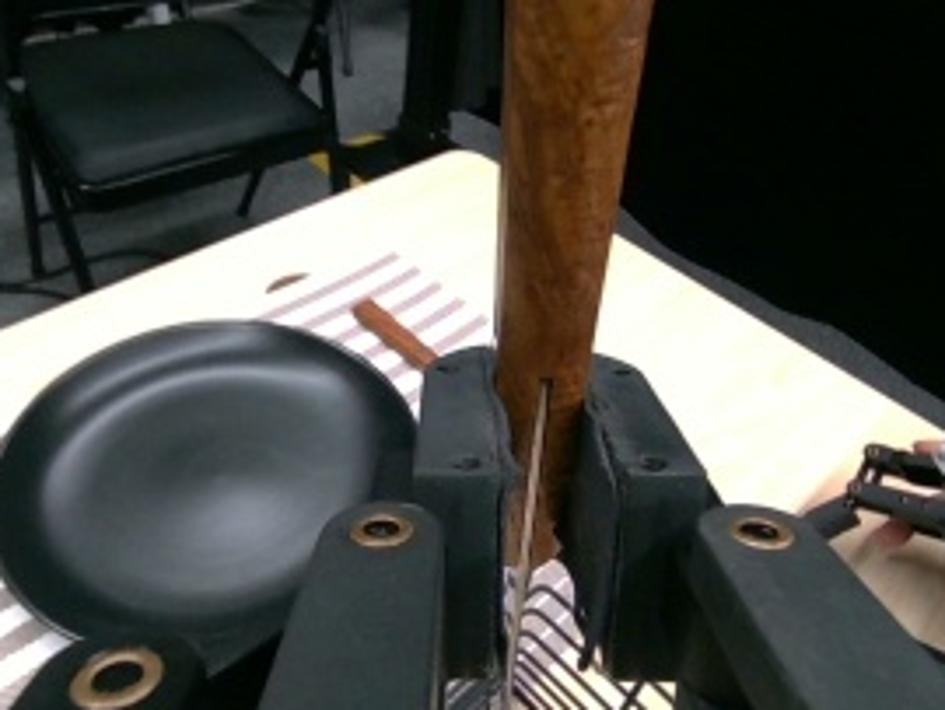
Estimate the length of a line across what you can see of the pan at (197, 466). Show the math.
Physical size ≈ 20.0 cm
Opposite edges: (53, 623), (321, 341)
Apparent size = √((321 - 53)² + (623 - 341)²) = 389 px
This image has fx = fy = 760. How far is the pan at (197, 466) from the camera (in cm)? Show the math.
Distance from the camera = focal length · physical size / apparent size = 760 · 20.0 / 389 = 39.1 cm
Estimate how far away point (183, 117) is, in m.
1.081
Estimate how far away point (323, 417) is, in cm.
42.9
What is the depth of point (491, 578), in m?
0.079
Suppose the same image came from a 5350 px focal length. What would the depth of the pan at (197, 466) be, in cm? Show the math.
Distance from the camera = focal length · physical size / apparent size = 5350 · 20.0 / 389 = 275.1 cm
